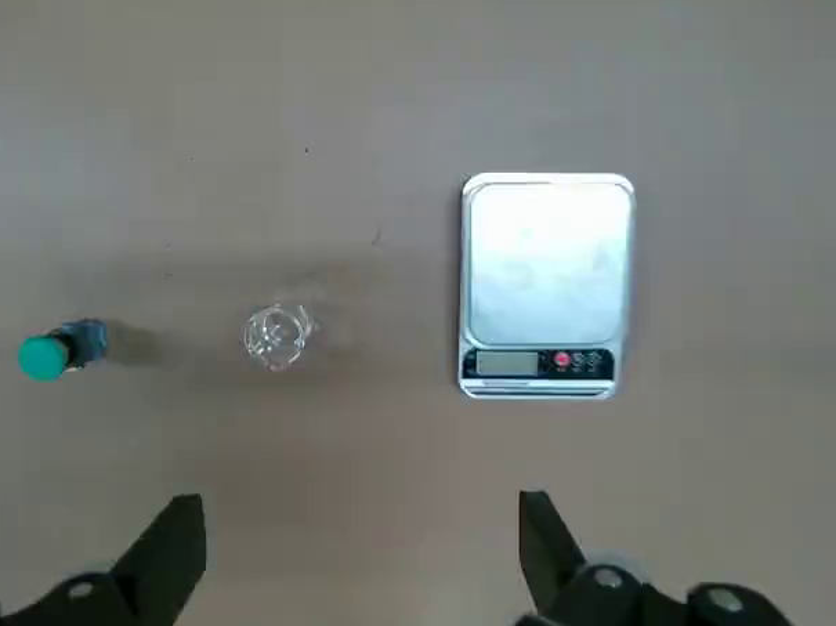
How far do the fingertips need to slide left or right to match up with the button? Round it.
0.27 metres to the left
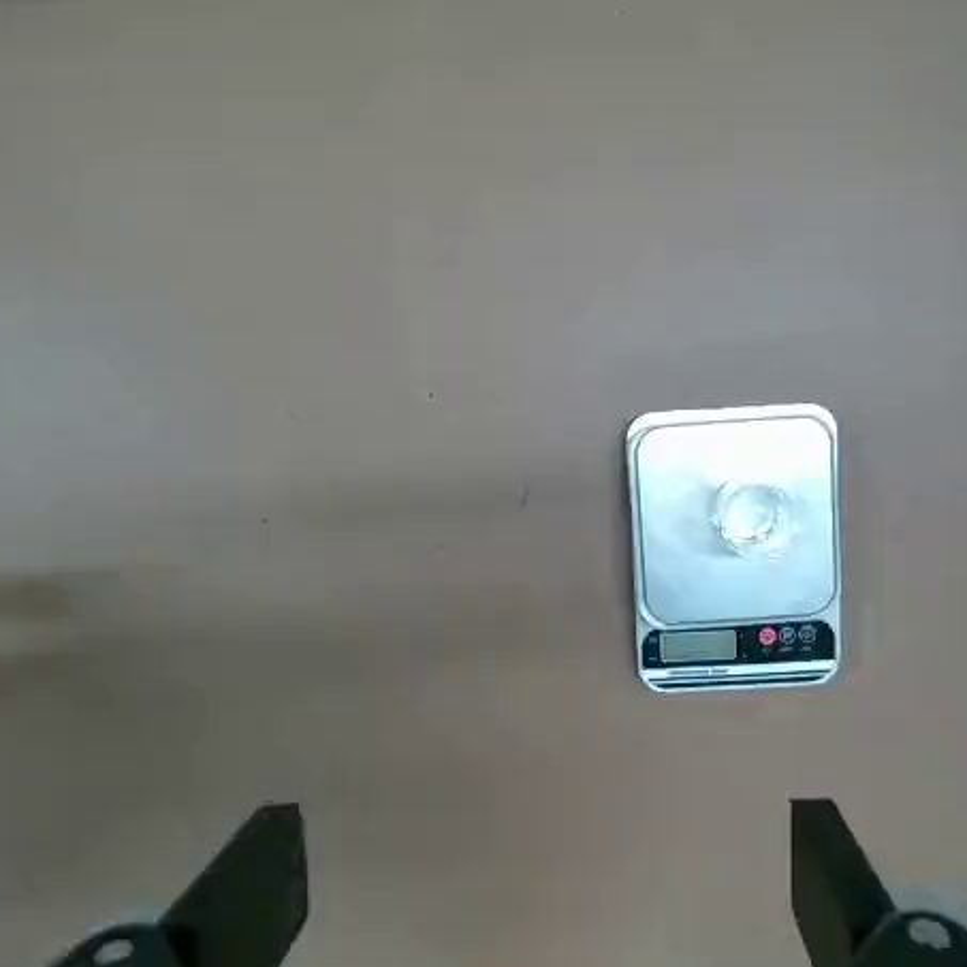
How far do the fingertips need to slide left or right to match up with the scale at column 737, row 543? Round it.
0.10 metres to the right
